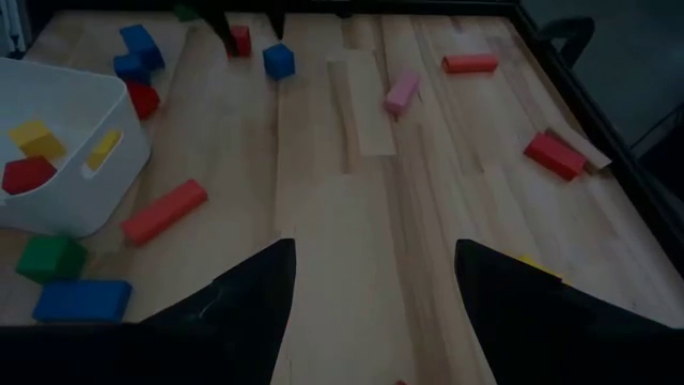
From the camera's view, is it false that the red block at <179, 202> is to the right of the gripper? -> Yes
Should the camera swing right or left to carry the blue block at <77, 301> away from the centre of the view? -> Right
With the camera held level facing north, which way from centre lies the blue block at <77, 301>, west or east? -> West
